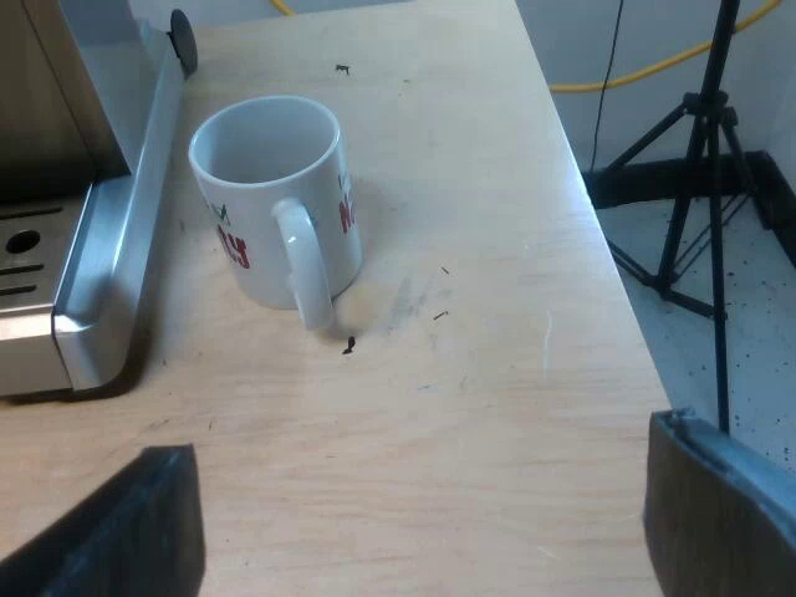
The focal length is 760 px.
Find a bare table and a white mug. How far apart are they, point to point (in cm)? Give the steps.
Bare table: pixel (498, 411), depth ≈ 39.3 cm
White mug: pixel (266, 187), depth ≈ 38.3 cm
Offset across the image ≈ 16.4 cm
Depth offset = 39.3 - 38.3 = 1.0 cm
Distance = sqrt(offset across the image^2 + depth offset^2) = sqrt(16.4^2 + 1.0^2) = 16.4 cm
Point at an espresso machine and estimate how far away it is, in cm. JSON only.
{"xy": [76, 274], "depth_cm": 40.4}
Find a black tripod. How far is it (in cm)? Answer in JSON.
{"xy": [697, 161], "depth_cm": 121.8}
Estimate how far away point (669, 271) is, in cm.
136.8
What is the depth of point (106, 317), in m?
0.40
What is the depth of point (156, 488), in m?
0.10
